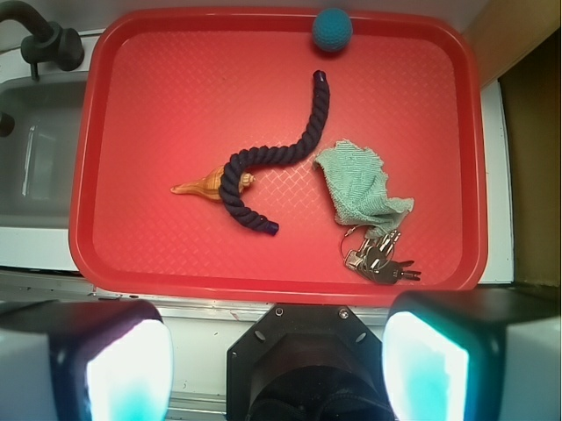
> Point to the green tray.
This photo doesn't show any green tray.
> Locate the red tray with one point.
x=175, y=70
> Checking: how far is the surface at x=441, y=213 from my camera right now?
28.5 cm
